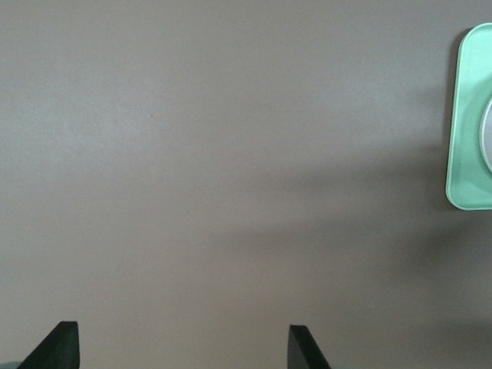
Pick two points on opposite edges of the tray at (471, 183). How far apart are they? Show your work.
Physical span ≈ 25.7 cm
Edges: (471, 30), (471, 209)
Apparent span = 209 - 30 = 179 px
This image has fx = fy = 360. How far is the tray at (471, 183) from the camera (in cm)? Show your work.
Distance = focal length × physical span / apparent span = 360 × 25.7 / 179 = 51.7 cm
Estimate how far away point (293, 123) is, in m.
0.519
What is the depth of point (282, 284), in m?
0.558
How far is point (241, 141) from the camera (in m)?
0.522
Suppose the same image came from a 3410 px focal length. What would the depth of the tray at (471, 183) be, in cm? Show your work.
Distance = focal length × physical span / apparent span = 3410 × 25.7 / 179 = 489.6 cm
